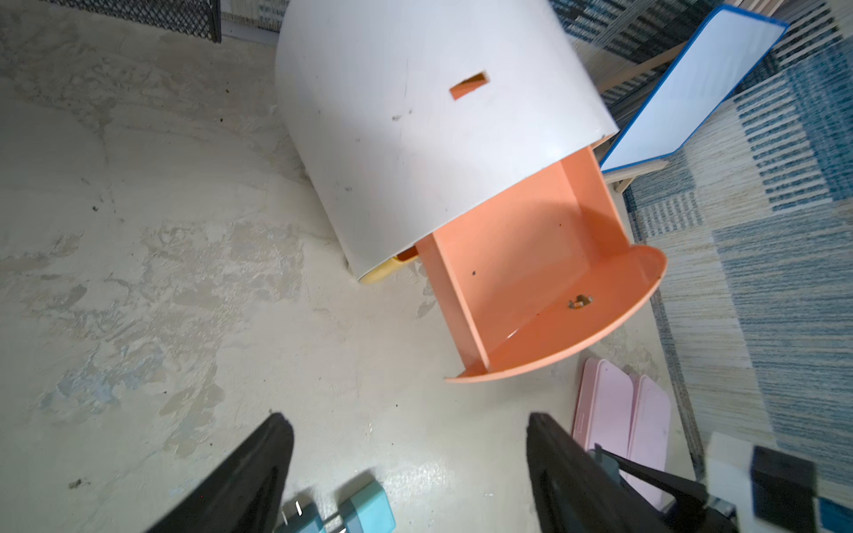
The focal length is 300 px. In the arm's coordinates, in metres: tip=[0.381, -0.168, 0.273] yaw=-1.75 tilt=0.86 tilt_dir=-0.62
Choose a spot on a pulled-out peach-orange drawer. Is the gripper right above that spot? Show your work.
Pulled-out peach-orange drawer: at (537, 250)
Spot straight below the gripper: (306, 377)
Error right in the picture ≈ 0.150 m
Error up in the picture ≈ 0.098 m
Picture right, in the arm's axes = (cos(yaw), sin(yaw)) = (cos(-1.75), sin(-1.75)) = (-0.178, -0.984)
Picture up, in the arm's axes = (-sin(yaw), cos(yaw)) = (0.984, -0.178)
Move = error right × picture right + error up × picture up = 0.150 × (-0.178, -0.984) + 0.098 × (0.984, -0.178) = (0.070, -0.165) m
Goal = tip + move = (0.381, -0.168) + (0.070, -0.165) = (0.451, -0.333) m
Distance to move = √(0.070² + (-0.165)²) = 0.179 m
Lined up (within 0.02 m)? 0.179 ≥ 0.02, so no
